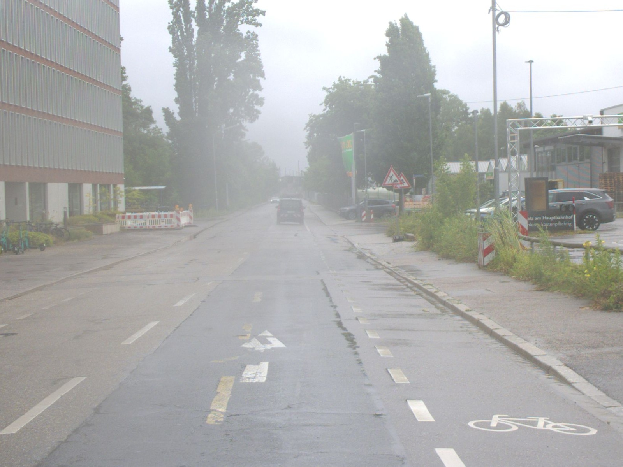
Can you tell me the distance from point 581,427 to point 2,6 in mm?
65539

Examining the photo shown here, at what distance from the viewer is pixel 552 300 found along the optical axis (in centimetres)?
1967

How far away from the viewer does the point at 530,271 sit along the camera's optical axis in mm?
25668

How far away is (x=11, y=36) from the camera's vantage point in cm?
7251

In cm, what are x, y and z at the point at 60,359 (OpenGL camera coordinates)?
(-243, -120, -1289)

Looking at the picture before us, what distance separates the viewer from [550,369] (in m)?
12.7

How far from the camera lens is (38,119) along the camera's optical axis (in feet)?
256

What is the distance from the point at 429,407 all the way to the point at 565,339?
502cm

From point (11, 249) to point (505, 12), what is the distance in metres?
23.9

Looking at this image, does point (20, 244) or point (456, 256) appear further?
point (20, 244)

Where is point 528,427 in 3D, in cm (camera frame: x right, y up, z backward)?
(152, -135, -935)

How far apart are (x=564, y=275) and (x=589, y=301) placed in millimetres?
2697

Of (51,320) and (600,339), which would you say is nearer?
(600,339)

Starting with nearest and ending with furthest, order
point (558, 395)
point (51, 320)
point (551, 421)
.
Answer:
1. point (551, 421)
2. point (558, 395)
3. point (51, 320)

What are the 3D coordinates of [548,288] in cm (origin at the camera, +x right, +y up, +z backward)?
(390, -90, -2202)

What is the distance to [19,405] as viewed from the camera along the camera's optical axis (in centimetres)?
976

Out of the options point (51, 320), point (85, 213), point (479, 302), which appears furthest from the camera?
point (85, 213)

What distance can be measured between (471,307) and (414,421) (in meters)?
10.3

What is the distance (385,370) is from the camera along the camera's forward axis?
39.2 ft

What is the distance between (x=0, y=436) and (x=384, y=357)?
515 cm

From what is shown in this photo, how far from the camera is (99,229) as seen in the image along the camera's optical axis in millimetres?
70806

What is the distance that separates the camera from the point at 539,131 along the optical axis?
3487 centimetres

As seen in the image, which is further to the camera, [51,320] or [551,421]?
[51,320]
